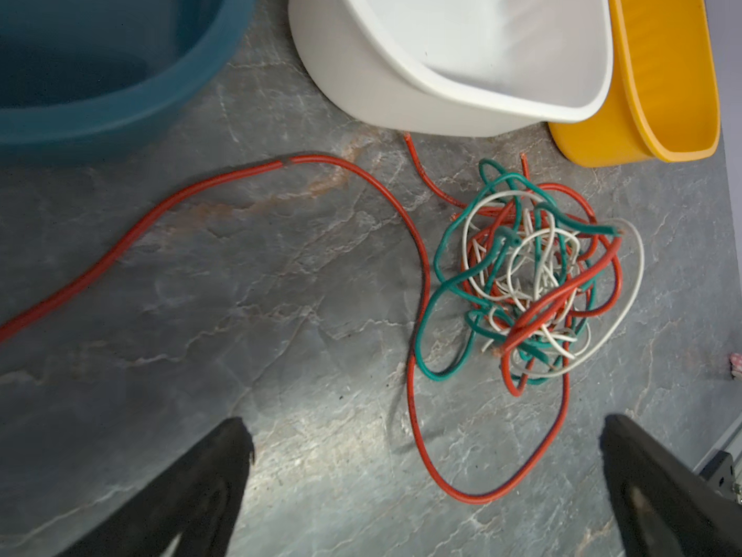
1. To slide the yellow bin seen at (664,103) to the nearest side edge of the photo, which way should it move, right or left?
Right.
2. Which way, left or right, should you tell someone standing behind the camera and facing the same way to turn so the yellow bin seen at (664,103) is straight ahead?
Right.
